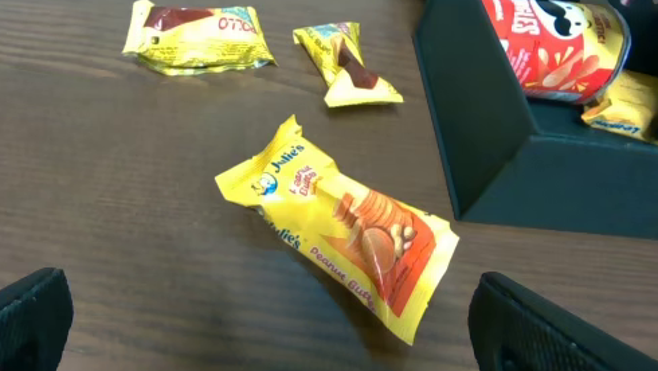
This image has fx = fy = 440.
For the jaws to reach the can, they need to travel 18.6 centimeters right, 1.0 centimeters up and 20.1 centimeters forward.
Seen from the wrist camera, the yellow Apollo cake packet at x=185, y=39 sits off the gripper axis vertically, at 0.2 centimeters up.
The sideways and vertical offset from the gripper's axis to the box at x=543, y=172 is 13.4 centimeters right and 3.5 centimeters down.
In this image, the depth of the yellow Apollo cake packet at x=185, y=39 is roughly 29.9 centimeters.
